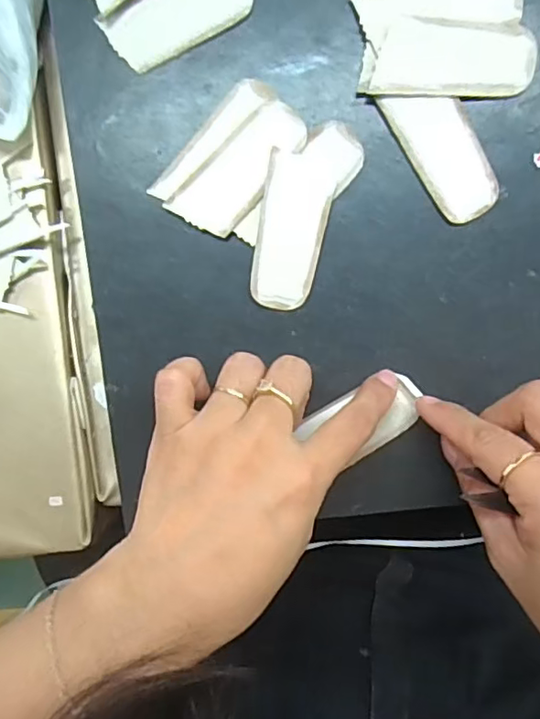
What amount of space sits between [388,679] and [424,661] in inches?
1.02

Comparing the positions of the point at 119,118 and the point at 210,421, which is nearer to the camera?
the point at 210,421

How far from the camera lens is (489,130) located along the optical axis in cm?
27.6

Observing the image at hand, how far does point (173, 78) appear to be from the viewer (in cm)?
28.7

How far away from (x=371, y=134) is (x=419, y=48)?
0.040m

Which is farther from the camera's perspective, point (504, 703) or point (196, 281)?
point (504, 703)

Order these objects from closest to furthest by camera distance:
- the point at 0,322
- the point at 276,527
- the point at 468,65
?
1. the point at 276,527
2. the point at 468,65
3. the point at 0,322

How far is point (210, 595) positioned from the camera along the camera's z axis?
0.216 m

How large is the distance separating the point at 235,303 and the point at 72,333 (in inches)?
3.87

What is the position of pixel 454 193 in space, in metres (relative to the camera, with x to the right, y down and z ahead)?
(0.087, -0.078, 0.277)

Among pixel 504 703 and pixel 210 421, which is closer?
pixel 210 421

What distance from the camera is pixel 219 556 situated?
0.716 feet

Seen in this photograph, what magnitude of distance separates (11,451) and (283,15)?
26.3 cm

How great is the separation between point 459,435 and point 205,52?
215 mm

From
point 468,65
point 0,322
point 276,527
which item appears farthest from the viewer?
point 0,322

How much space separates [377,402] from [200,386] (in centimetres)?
8.0

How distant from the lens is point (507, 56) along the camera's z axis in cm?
26.9

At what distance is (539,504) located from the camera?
213 millimetres

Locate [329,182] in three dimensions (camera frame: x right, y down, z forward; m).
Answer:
(0.028, -0.084, 0.280)

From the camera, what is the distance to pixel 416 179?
28.0cm

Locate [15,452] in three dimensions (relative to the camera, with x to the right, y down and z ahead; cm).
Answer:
(-14.2, 5.2, 31.9)

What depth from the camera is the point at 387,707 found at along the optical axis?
0.319 m

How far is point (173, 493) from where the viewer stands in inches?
9.14
